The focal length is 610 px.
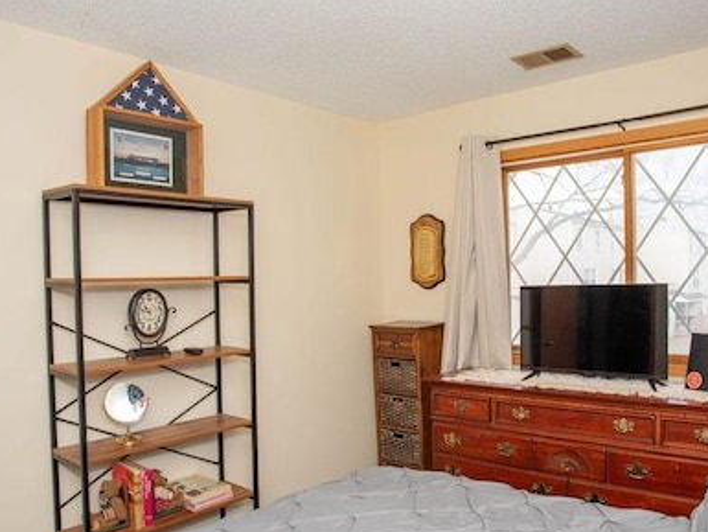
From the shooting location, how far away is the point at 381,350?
385 cm

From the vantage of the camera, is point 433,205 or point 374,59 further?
point 433,205

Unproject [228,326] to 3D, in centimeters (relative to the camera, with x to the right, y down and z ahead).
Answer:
(-67, 33, 334)

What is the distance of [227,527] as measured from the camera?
1.97 m

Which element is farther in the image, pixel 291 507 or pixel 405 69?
pixel 405 69

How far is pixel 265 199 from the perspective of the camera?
11.7 feet

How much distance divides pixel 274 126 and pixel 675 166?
87.2 inches

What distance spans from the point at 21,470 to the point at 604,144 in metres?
3.21

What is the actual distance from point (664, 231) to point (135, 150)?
2656 mm

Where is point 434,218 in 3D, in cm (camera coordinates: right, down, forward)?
(54, -31, 400)

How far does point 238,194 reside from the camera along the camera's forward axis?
11.3 feet

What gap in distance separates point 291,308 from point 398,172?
4.10ft

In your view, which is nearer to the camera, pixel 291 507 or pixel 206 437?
pixel 291 507

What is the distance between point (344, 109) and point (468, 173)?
0.90 metres

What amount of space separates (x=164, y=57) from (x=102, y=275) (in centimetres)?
108

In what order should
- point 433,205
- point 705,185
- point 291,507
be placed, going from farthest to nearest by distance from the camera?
point 433,205 > point 705,185 > point 291,507

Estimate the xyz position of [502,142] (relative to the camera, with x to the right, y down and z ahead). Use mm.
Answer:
(895, -731, 3650)

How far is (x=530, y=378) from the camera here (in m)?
3.27

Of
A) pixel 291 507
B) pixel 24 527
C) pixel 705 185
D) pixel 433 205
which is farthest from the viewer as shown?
pixel 433 205

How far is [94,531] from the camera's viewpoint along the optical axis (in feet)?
8.34

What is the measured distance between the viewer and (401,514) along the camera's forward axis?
198 cm

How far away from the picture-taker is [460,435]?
129 inches

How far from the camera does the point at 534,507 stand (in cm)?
200
